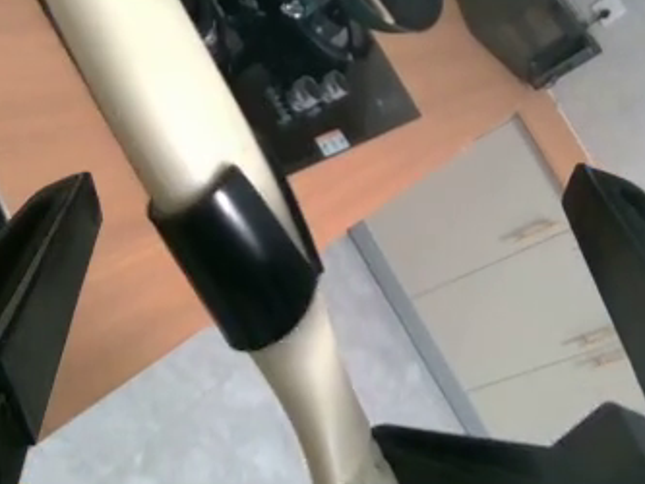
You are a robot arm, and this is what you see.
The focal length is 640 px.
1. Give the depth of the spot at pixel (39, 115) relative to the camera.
50.6 cm.
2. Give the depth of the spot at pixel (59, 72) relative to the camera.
54.4 cm.
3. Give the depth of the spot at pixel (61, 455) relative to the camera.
122.1 cm.
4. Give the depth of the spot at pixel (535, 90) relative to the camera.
184.2 cm.
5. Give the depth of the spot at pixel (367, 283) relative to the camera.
221.9 cm.
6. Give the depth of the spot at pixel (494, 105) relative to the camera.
155.8 cm.
